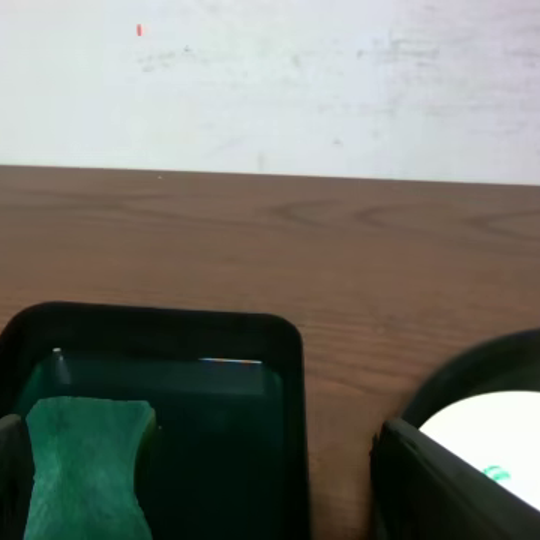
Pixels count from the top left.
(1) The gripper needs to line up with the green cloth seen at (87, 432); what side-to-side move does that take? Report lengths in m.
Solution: Left: 0.060 m.
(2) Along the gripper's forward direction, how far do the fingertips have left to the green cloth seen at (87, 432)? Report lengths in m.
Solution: 0.122 m.
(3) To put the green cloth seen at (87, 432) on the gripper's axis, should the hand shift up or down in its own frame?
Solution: Down.
